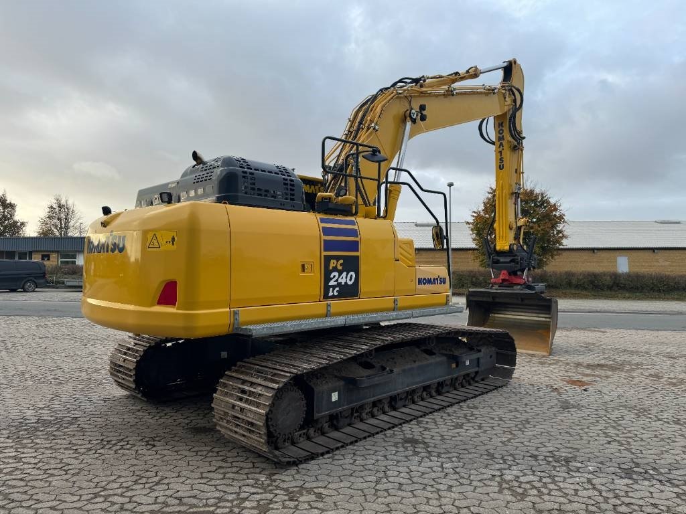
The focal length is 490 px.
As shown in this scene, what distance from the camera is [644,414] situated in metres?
5.29

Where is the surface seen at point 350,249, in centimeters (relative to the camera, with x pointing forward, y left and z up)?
(467, -7, 7)

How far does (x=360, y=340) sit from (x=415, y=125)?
3297 millimetres

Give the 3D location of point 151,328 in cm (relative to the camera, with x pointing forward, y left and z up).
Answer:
(374, 146, -54)

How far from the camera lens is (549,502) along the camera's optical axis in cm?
331

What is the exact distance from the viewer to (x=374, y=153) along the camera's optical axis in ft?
17.2

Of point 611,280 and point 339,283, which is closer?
point 339,283

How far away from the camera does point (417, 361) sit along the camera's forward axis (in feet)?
18.2

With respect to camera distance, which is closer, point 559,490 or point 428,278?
point 559,490

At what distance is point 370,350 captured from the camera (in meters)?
4.79

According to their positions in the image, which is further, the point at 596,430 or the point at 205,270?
the point at 596,430

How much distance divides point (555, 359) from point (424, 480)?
554 cm

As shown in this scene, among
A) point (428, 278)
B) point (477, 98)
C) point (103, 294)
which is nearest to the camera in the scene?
point (103, 294)

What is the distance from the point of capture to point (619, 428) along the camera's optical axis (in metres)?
4.81

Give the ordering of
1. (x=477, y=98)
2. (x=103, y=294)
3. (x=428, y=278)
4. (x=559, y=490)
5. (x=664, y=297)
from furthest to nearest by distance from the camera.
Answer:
(x=664, y=297) → (x=477, y=98) → (x=428, y=278) → (x=103, y=294) → (x=559, y=490)

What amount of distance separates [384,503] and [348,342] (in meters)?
1.75

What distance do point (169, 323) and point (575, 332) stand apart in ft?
35.0

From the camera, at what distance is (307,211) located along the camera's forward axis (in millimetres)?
5008

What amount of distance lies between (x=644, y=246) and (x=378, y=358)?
34.1 metres

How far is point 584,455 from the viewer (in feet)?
13.5

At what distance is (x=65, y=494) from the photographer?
337cm

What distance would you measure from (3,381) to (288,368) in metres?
4.80

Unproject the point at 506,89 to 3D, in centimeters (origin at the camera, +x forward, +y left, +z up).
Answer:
(887, -296, 303)
